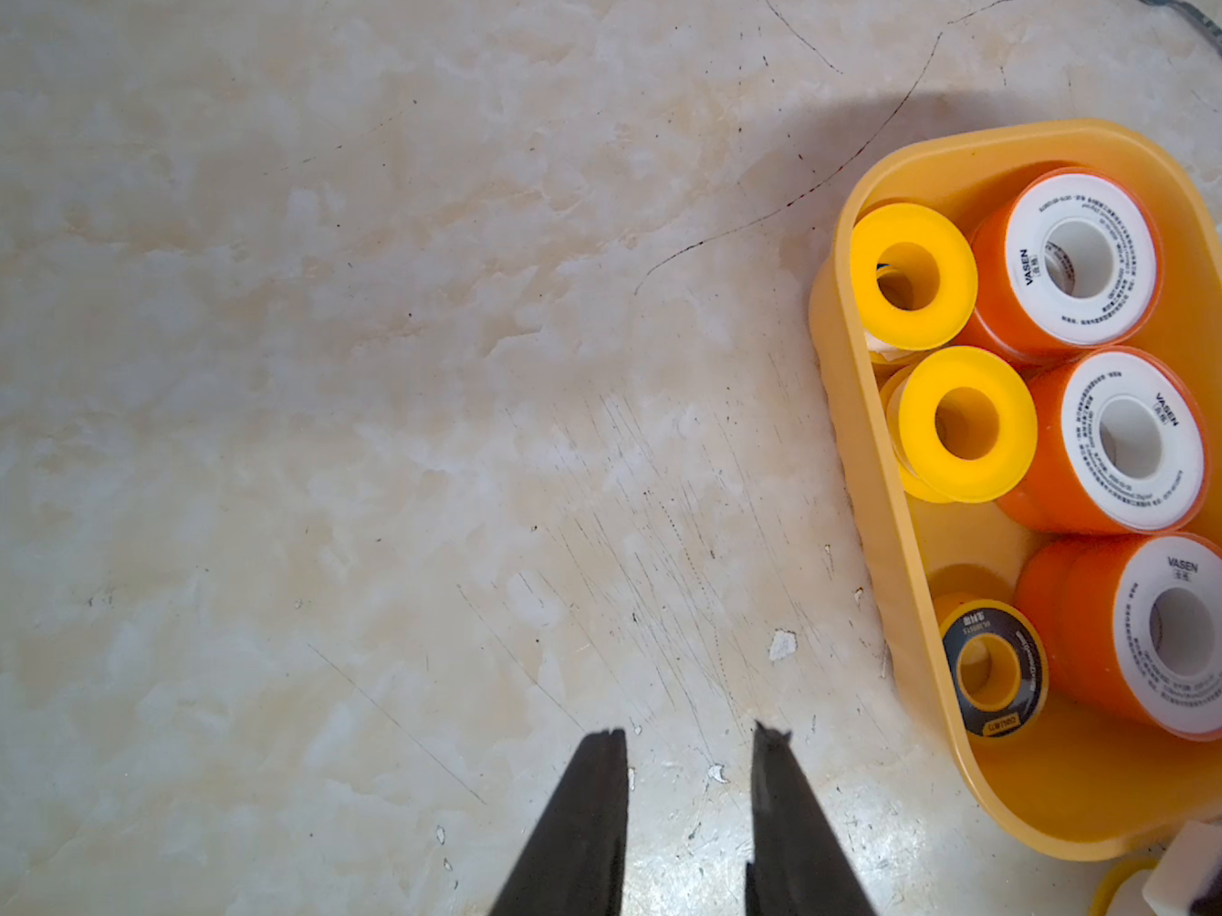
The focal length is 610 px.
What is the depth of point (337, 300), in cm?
25.7
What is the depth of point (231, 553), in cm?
23.8
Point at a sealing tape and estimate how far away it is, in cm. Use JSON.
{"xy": [1121, 462], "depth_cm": 25.1}
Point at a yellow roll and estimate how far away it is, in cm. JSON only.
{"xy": [914, 272], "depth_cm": 25.6}
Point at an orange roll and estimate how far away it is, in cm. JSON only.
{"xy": [1066, 253], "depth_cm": 25.7}
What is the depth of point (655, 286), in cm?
27.6
